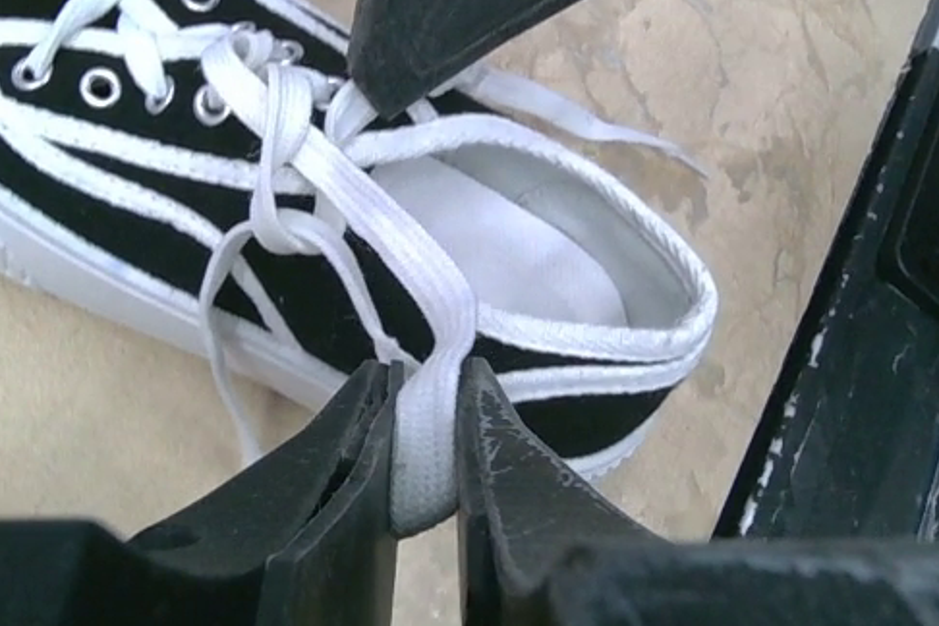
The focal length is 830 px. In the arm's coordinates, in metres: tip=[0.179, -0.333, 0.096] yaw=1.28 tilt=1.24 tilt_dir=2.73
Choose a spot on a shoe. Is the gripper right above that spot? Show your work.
Shoe: at (58, 74)
Where the gripper would land: (429, 378)
Gap right in the image ≈ -0.075 m
Gap up in the image ≈ 0.068 m
Image right, in the arm's axes = (cos(yaw), sin(yaw)) = (cos(1.28), sin(1.28)) = (0.287, 0.958)
Image up, in the arm's axes = (-sin(yaw), cos(yaw)) = (-0.958, 0.287)
Move = gap right · image right + gap up · image up = -0.075 · (0.287, 0.958) + 0.068 · (-0.958, 0.287) = (-0.087, -0.052) m
New position = tip + move = (0.179, -0.333) + (-0.087, -0.052) = (0.092, -0.385) m
Distance to move = √((-0.087)² + (-0.052)²) = 0.101 m
Lined up (within 0.02 m)? 0.101 ≥ 0.02, so no
